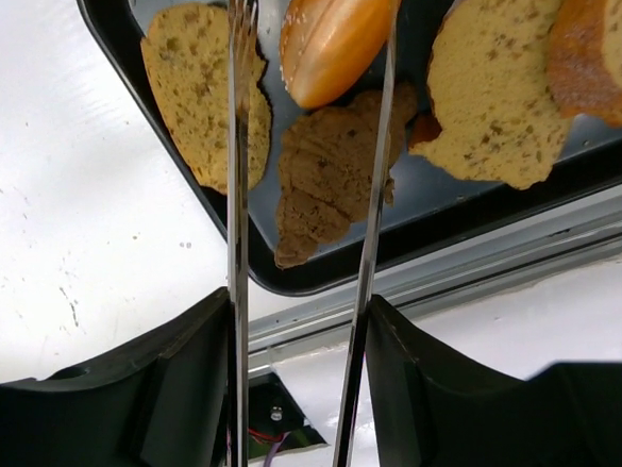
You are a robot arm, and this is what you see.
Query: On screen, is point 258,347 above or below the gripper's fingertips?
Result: Point 258,347 appears below the gripper's fingertips in the image.
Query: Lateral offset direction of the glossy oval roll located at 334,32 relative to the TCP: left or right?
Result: That's right.
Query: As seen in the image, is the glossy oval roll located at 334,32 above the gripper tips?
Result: Yes.
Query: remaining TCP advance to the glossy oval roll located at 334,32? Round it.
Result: Roughly 12 cm.
